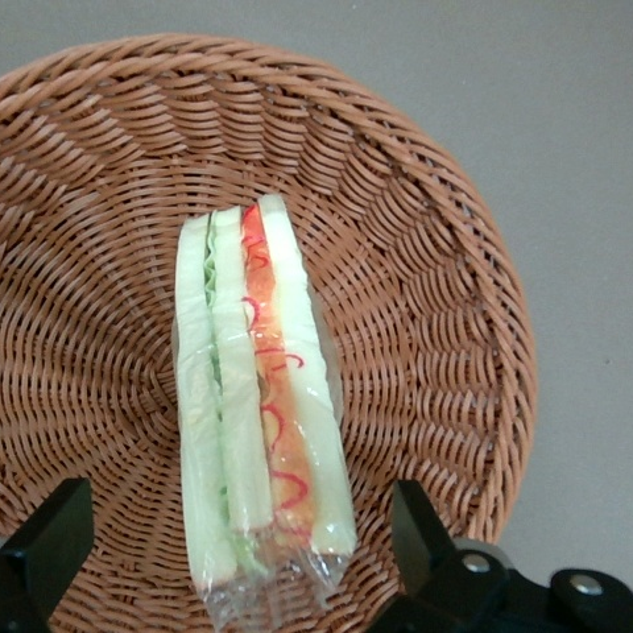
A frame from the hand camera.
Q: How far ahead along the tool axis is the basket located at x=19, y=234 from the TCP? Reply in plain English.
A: 0.094 m along the approach axis.
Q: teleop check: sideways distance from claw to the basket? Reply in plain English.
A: Close to 0.114 m left.
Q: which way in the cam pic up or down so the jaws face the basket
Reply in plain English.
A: Direction: up.
